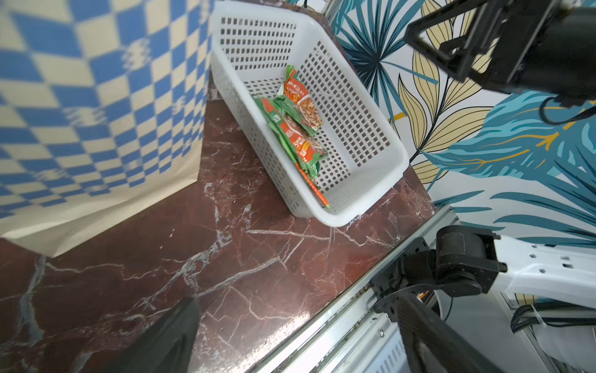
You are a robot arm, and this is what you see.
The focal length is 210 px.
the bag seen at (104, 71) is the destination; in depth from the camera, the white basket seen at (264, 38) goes closer
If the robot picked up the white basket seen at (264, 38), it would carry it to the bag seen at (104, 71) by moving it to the left in the frame.
